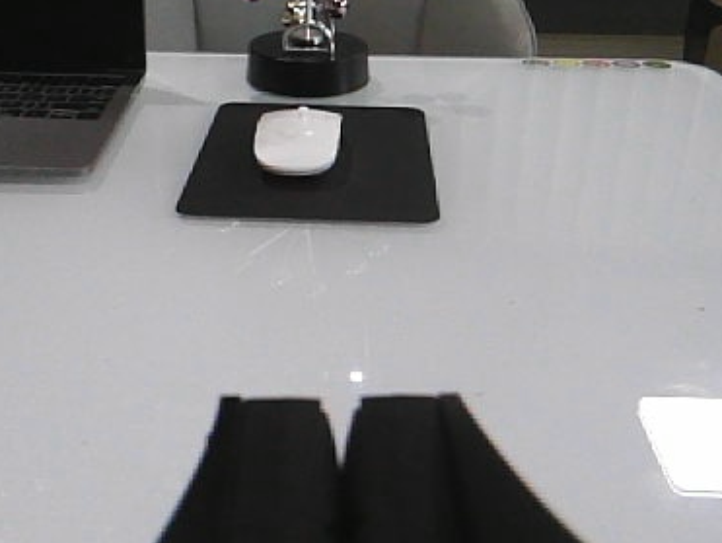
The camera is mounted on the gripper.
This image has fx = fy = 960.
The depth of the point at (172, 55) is 86 centimeters.
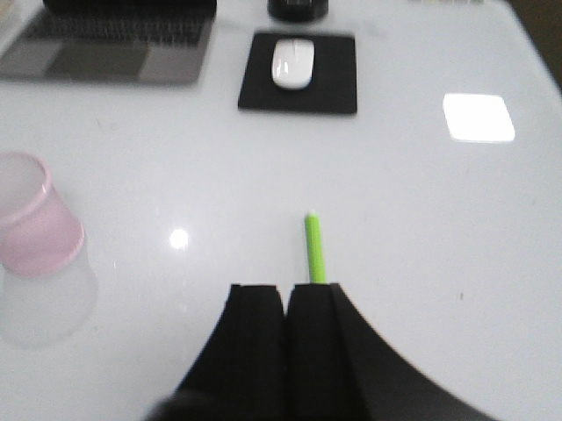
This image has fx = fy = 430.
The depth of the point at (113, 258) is 44 centimeters.
